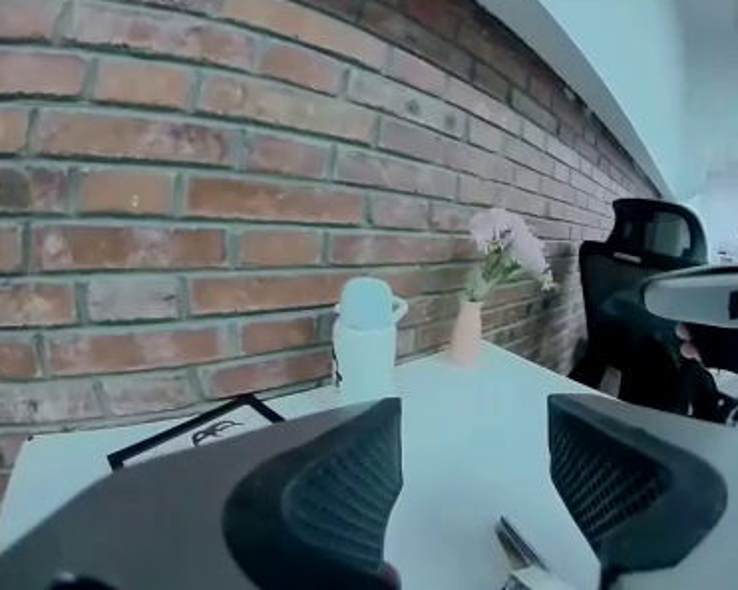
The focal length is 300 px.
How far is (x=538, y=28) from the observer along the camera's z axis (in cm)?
36.6

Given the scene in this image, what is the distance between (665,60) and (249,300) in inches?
77.70

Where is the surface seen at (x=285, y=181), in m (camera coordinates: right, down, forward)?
(-0.110, -0.138, 0.376)

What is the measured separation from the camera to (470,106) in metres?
0.467

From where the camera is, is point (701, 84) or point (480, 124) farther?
point (701, 84)

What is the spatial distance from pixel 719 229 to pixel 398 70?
5.913 meters

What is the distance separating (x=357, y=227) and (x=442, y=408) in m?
0.298

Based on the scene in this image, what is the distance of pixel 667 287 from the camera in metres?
0.130

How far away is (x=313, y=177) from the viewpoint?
1.281 feet

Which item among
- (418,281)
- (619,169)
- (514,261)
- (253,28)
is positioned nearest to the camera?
(253,28)

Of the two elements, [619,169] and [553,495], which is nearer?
[553,495]

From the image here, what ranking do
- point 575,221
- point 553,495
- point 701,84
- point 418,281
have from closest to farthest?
1. point 553,495
2. point 418,281
3. point 575,221
4. point 701,84

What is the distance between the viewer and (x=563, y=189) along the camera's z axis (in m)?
0.710

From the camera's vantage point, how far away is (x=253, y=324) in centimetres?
41.2

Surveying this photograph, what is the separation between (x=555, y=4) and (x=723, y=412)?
129.5cm

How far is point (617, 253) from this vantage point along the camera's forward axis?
611 mm

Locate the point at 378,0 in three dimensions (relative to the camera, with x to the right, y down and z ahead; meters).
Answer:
(-0.022, -0.423, 0.330)

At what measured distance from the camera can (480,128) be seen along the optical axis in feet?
1.620

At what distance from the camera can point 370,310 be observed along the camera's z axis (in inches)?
15.31

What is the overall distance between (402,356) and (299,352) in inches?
7.69

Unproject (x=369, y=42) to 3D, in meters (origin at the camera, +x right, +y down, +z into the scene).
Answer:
(-0.026, -0.353, 0.352)

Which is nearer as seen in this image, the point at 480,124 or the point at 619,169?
the point at 480,124

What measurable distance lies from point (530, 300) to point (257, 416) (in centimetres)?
70.8
